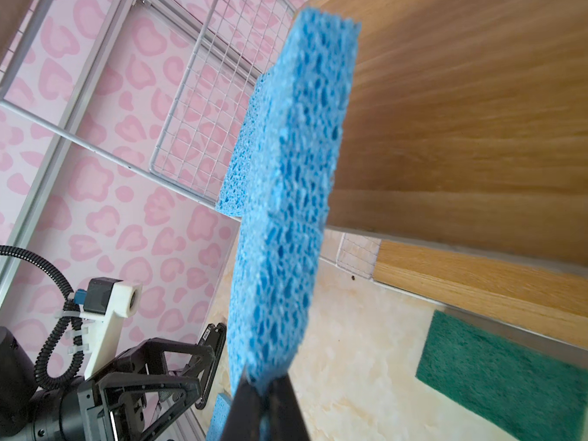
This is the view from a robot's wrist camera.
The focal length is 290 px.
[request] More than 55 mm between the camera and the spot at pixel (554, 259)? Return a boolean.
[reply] true
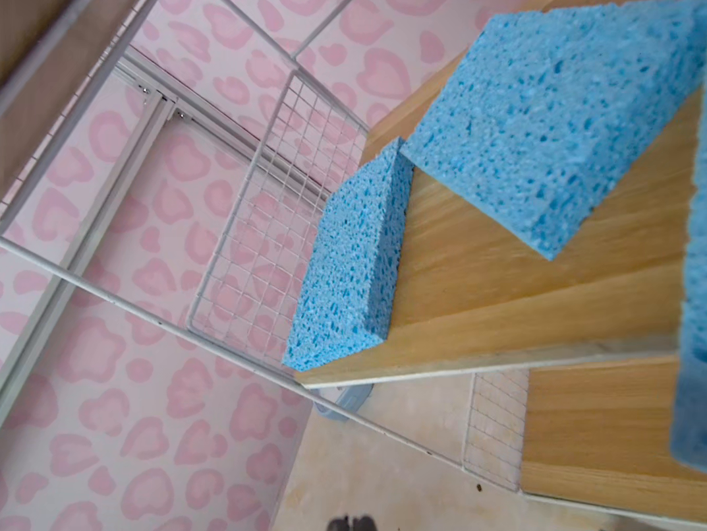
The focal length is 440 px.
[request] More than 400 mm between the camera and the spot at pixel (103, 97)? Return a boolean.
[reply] true
